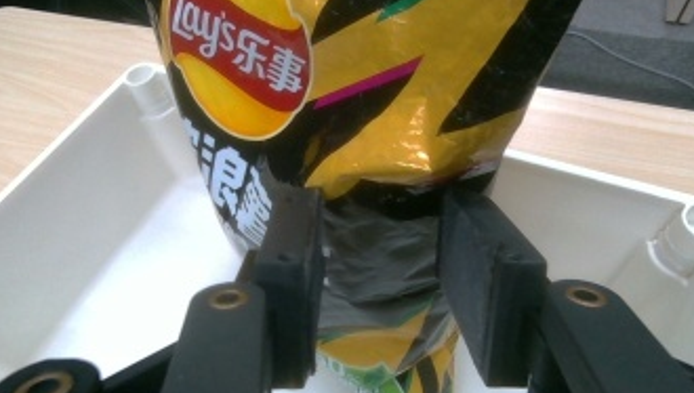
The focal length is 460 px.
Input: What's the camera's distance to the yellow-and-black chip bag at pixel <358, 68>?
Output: 8.4 cm
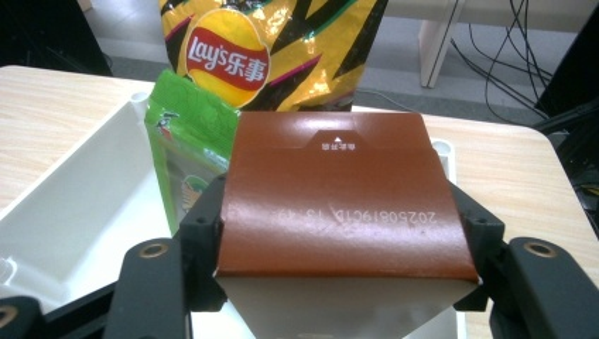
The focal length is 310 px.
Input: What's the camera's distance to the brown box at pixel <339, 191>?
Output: 7.4 cm
